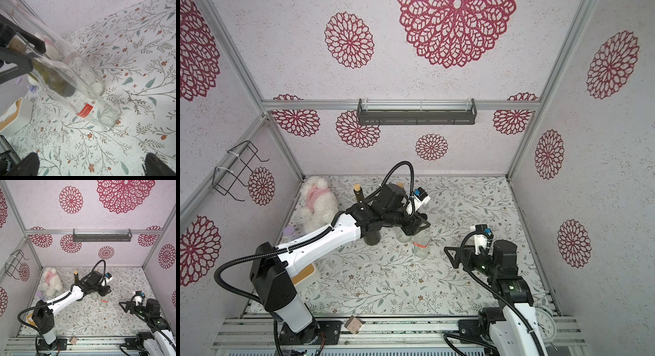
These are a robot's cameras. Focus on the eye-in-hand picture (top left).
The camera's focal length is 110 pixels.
the small red label at pixel 85,110 observed depth (centimeters)	22.5
the small red label at pixel 85,110 lateral displacement (centimeters; positive means right)	-1.5
